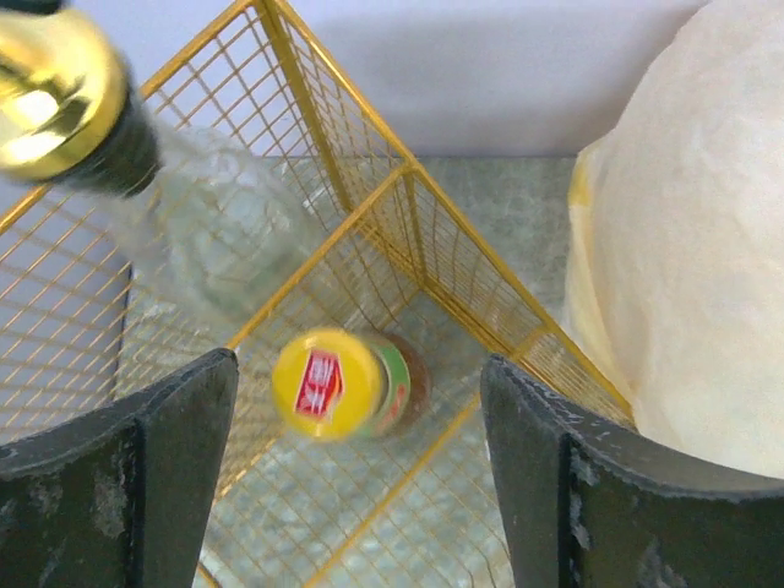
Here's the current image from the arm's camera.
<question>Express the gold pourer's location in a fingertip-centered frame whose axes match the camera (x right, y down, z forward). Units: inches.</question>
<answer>(-2.2, -2.0, -2.0)</answer>
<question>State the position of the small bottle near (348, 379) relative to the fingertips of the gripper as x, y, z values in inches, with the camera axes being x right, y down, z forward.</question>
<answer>(-0.1, 0.3, 0.2)</answer>
